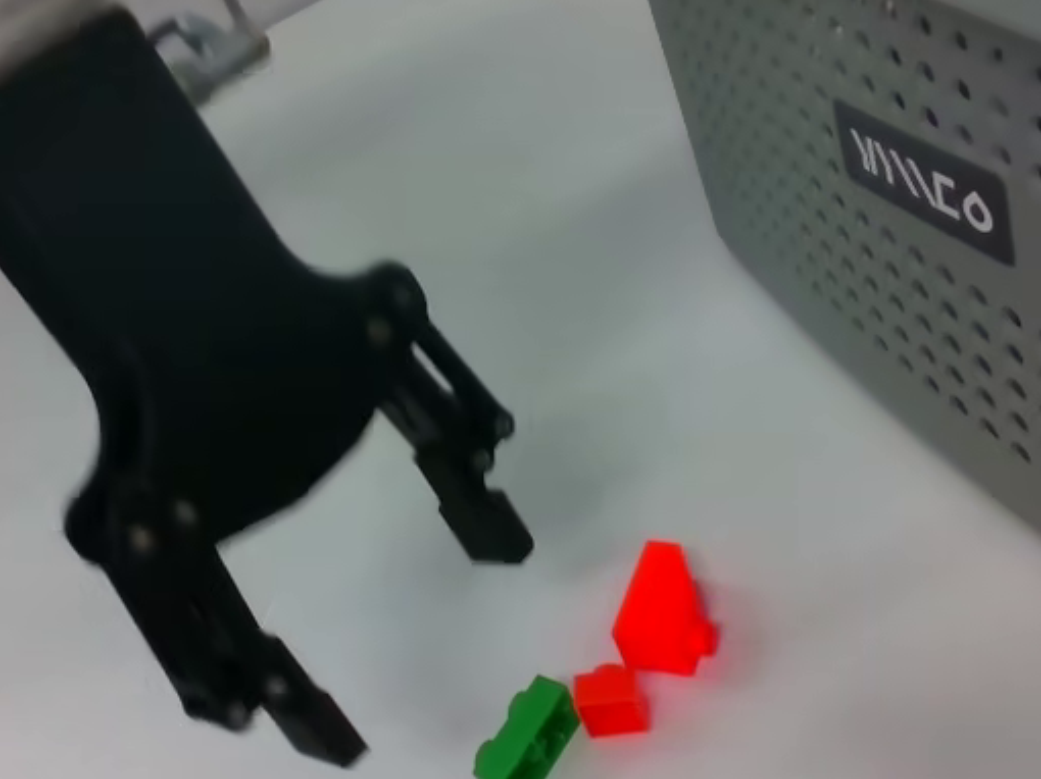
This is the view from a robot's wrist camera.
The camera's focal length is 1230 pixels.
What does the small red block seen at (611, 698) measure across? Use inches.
0.7 in
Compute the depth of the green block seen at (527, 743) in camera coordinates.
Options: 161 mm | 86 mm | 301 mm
301 mm
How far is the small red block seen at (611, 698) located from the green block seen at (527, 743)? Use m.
0.023 m
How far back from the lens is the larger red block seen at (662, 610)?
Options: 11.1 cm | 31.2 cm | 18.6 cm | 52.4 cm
31.2 cm
